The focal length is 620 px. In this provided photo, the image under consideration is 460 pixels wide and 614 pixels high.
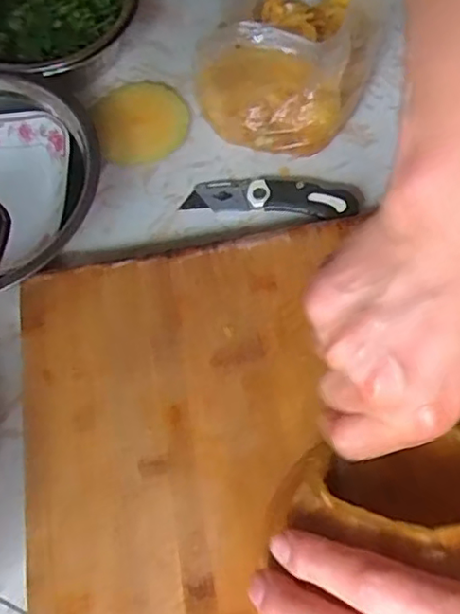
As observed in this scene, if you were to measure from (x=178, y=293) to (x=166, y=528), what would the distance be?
15.8 cm

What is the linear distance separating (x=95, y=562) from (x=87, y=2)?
18.08 inches

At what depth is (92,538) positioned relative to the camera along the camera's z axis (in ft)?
1.29

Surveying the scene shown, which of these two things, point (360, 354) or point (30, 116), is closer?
point (360, 354)

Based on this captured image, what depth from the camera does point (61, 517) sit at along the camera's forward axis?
39.8 centimetres

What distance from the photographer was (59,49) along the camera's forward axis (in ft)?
1.77

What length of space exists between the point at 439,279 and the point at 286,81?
0.28m

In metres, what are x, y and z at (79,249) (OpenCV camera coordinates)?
(-0.121, -0.047, 0.501)

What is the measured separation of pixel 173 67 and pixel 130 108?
6.0 centimetres

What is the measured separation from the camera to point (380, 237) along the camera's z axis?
0.824ft

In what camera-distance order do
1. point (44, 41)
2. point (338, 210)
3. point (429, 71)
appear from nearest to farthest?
point (429, 71) → point (338, 210) → point (44, 41)

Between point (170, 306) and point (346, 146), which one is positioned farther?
point (346, 146)

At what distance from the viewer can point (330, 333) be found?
0.839ft

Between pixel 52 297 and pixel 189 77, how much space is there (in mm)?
252

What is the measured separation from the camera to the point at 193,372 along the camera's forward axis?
1.423ft

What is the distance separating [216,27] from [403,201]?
0.37 meters

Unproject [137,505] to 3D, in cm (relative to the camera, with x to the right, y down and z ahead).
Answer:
(-5.8, 12.4, 40.1)

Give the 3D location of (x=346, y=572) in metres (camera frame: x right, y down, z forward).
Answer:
(0.044, 0.098, 0.235)

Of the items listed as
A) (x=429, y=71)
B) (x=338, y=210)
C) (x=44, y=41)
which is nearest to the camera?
(x=429, y=71)

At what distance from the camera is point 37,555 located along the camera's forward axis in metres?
0.39

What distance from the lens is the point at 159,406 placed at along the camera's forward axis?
426mm

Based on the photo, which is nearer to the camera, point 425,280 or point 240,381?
point 425,280

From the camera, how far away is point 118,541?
0.39 meters
